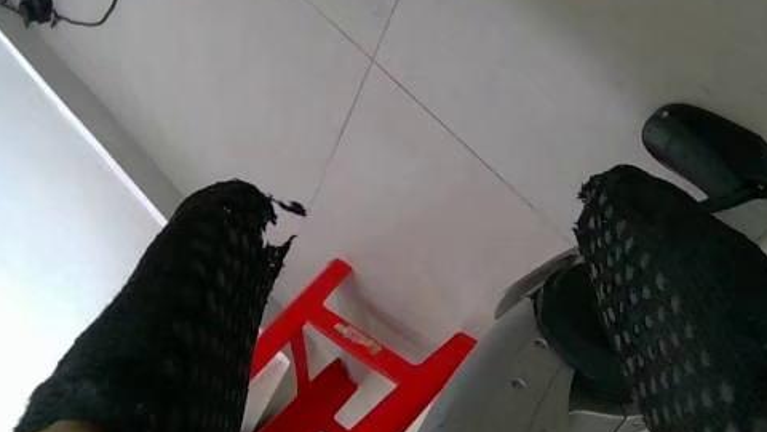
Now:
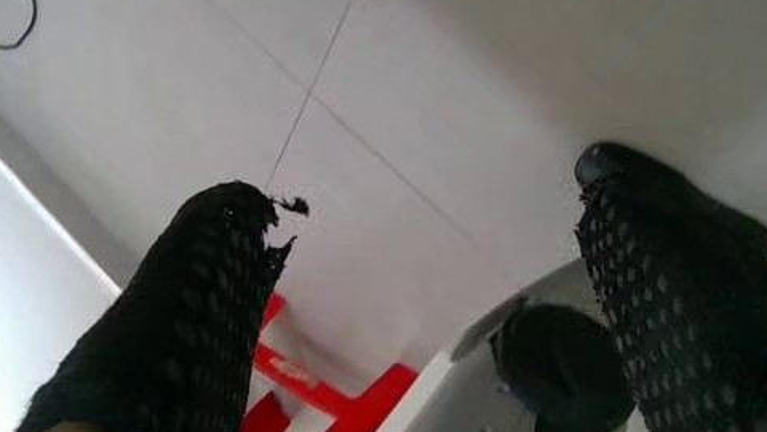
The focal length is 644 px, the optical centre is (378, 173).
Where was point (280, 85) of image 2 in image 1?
[343, 53]
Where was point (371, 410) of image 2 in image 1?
[431, 377]
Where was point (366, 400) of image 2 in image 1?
[427, 367]
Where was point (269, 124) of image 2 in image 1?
[333, 92]
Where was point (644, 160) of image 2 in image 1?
[717, 124]
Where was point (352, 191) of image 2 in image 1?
[414, 159]
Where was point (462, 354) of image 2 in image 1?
[504, 311]
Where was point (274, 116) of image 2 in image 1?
[338, 84]
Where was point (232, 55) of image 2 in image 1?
[297, 24]
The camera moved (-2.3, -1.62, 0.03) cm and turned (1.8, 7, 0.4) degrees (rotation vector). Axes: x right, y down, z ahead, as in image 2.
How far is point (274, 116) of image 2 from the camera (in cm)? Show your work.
Match in image 1: (338, 84)
Lens distortion: small
Without the rotation = (338, 84) rotated by (-1.8, -7, -0.4) degrees = (258, 104)
Shift in x = 258 - 274 = -16 px
Pixels from centre = 258 - 378 = -120 px
Depth = (focal length * move right - pixels from centre * move ahead) / shift = (644 * (-2.3) - (-120) * 0.03) / (-16) = (-1481.2 - (-3.6)) / (-16) = -1477.6 / (-16) = 92.3 cm
